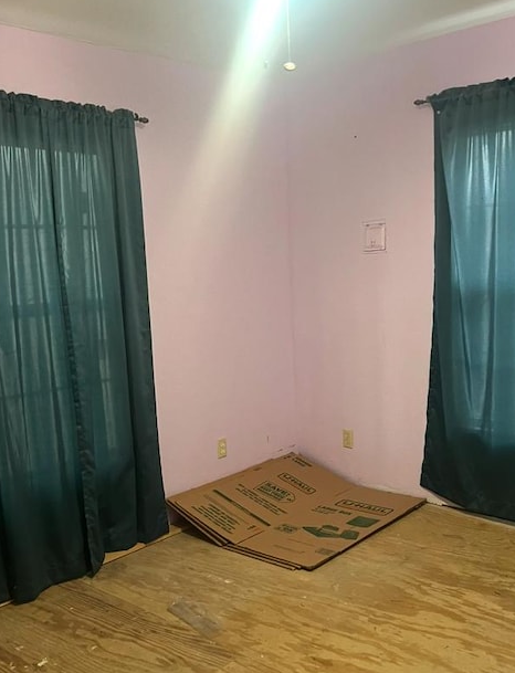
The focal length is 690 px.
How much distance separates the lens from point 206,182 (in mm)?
3810

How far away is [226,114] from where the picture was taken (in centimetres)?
391

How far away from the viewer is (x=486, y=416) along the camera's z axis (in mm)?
3428

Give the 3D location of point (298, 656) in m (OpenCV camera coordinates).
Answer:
(0.15, 1.14, 2.42)

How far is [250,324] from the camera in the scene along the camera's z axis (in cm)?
409

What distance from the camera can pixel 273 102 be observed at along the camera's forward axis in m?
4.15

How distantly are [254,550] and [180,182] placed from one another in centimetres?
193

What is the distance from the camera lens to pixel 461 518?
11.6ft

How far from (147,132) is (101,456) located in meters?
1.63

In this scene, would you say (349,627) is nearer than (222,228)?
Yes

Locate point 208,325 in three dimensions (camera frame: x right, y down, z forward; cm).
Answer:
(-27, -6, 386)

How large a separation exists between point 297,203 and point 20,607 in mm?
2676

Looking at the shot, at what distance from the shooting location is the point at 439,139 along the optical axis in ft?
11.5

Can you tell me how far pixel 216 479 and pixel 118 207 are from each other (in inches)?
64.1

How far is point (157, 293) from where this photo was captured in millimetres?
3587

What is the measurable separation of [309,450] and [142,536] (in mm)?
1318

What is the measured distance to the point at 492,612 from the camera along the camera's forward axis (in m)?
2.63

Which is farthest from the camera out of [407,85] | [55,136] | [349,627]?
[407,85]

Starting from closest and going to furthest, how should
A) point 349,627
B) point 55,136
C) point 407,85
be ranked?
point 349,627, point 55,136, point 407,85

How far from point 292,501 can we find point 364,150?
2.00m

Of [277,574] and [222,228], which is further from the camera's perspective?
[222,228]

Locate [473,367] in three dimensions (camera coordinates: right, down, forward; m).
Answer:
(1.09, 0.16, 3.46)

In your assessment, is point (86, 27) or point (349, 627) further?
point (86, 27)
